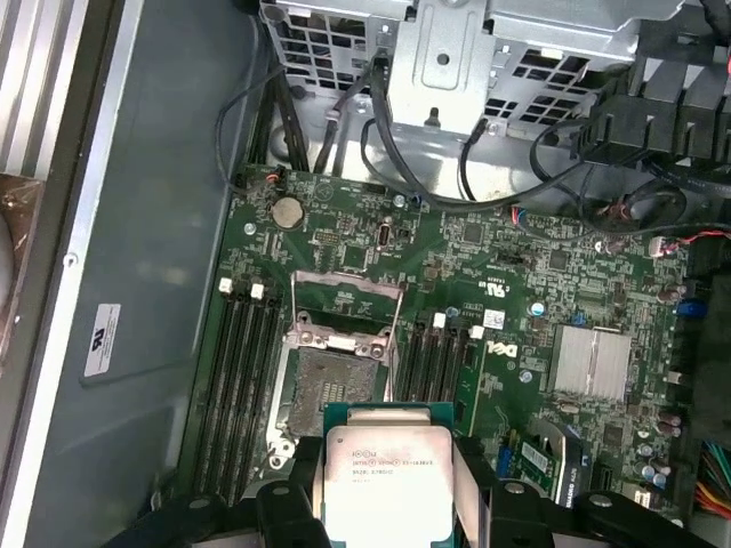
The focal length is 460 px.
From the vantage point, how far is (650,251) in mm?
294

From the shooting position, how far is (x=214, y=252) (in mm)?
294

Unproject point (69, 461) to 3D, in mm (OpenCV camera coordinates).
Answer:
(-118, 74, 180)

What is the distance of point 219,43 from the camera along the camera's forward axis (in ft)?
0.809

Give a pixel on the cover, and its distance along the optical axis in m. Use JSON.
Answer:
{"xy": [344, 336], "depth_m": 0.285}

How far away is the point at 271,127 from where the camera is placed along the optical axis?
322 mm

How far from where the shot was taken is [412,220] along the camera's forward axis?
0.300 m

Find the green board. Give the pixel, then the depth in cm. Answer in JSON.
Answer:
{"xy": [503, 263], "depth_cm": 29.7}

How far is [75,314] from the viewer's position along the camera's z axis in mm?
152

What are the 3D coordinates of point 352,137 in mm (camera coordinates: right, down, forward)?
(-7, -100, 319)

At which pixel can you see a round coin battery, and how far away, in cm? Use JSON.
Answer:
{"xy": [287, 210], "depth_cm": 29.6}

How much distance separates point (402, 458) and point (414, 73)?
0.177 metres

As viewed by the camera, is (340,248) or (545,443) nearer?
(545,443)

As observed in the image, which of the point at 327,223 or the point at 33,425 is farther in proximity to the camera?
the point at 327,223

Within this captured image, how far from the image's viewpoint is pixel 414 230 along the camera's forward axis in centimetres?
30.0

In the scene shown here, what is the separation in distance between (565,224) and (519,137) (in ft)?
0.238

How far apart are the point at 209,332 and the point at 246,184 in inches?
3.99

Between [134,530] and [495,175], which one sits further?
[495,175]

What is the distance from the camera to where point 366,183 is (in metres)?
0.302

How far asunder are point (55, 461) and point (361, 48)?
0.815 ft
